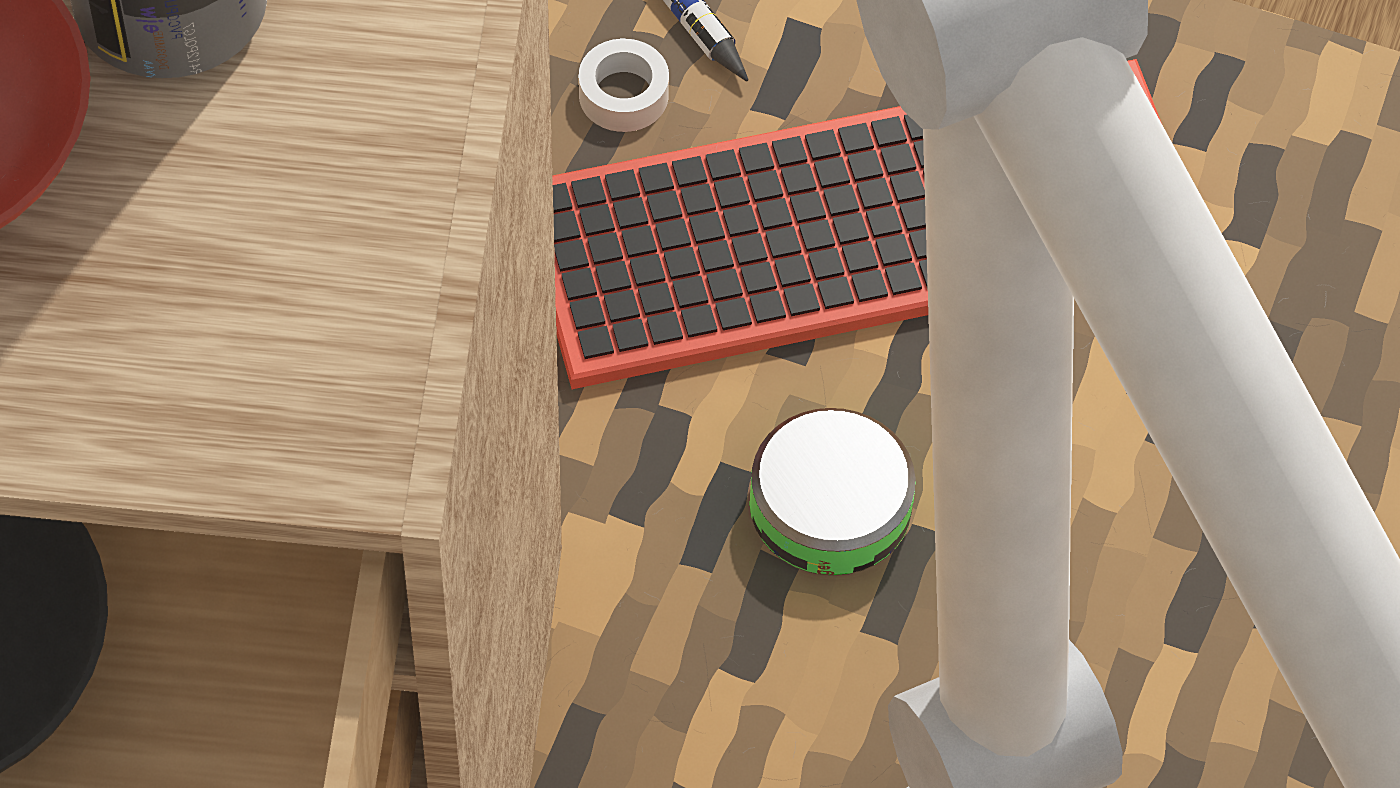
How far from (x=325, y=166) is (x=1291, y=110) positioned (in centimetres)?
85.2

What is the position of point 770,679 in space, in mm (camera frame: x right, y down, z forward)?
(36, 146, 1820)

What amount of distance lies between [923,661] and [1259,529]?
0.56m

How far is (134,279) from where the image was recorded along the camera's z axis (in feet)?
4.18

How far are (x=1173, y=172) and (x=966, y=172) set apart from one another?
0.271ft

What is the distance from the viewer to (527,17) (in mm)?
1368

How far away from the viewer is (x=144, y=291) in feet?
4.18

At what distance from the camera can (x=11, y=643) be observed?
1314 mm

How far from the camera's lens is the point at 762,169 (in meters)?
1.96

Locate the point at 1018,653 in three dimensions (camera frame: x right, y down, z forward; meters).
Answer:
(0.137, 0.112, 1.534)

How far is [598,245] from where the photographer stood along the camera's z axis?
6.341ft

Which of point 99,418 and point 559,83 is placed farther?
point 559,83

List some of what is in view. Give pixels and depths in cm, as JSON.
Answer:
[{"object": "can", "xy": [832, 491], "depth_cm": 183.7}]

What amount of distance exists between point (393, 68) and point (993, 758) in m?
0.46

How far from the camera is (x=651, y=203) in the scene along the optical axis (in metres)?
1.95

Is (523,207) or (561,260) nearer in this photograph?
(523,207)

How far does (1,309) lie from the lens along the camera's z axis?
1.27m

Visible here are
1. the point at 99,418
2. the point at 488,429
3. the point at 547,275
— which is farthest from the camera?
the point at 547,275
